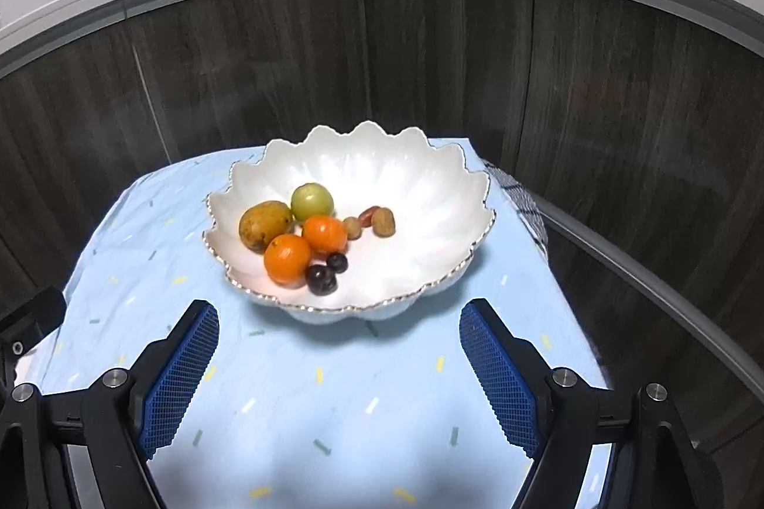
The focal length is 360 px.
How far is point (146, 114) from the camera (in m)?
0.54
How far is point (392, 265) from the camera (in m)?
0.34
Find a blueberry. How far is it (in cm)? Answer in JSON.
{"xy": [321, 281], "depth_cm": 31.2}
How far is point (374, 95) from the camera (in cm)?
75.8
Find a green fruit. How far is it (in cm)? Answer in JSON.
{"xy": [311, 199], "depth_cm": 37.9}
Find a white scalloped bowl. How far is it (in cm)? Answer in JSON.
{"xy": [367, 167], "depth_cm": 45.0}
